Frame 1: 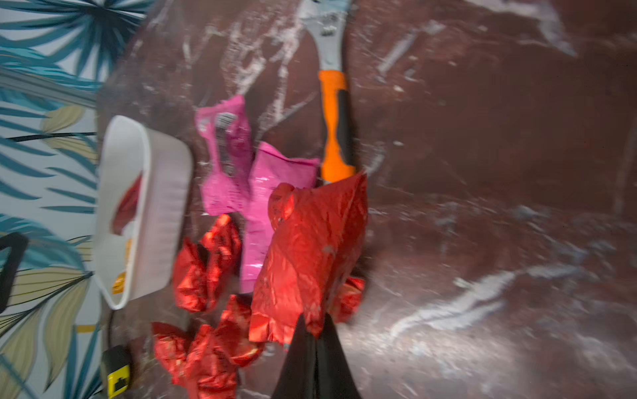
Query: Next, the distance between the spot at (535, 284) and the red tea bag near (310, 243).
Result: Approx. 5.5 inches
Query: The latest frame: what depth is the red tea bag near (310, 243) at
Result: Approx. 3.6 inches
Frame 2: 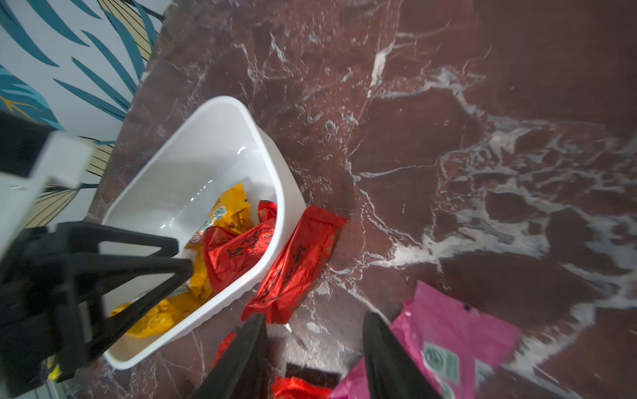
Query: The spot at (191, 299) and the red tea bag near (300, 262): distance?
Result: Approx. 4.4 inches
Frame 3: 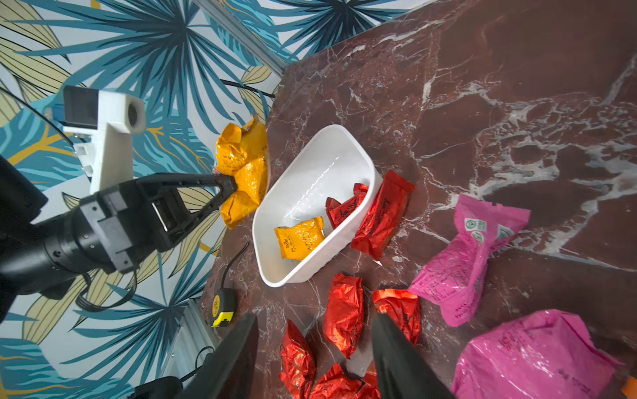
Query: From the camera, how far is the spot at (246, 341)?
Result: Approx. 3.1 inches
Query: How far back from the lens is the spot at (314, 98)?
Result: Approx. 21.0 inches
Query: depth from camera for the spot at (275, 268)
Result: Approx. 15.2 inches
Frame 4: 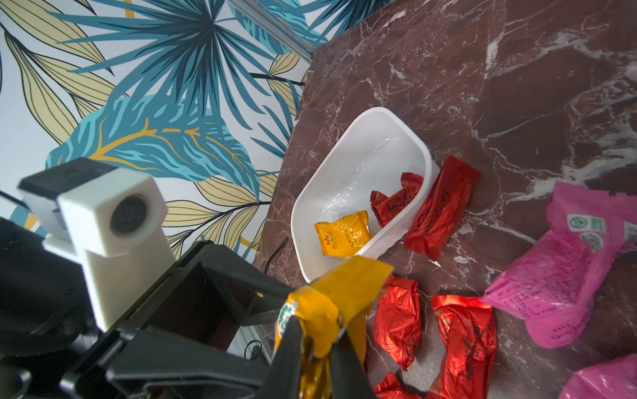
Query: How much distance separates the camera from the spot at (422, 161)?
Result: Approx. 12.0 inches
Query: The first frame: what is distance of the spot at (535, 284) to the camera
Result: Approx. 5.1 inches
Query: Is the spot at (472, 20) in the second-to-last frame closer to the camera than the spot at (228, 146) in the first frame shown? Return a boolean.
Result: False
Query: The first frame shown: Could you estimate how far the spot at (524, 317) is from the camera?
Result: Approx. 5.2 inches
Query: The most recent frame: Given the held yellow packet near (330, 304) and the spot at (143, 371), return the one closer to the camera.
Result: The held yellow packet near (330, 304)
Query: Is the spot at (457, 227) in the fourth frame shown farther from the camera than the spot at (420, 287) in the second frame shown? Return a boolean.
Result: True
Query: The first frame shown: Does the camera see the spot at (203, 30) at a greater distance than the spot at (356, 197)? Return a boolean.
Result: True
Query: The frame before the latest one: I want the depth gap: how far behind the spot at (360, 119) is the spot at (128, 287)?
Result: Approx. 6.2 inches
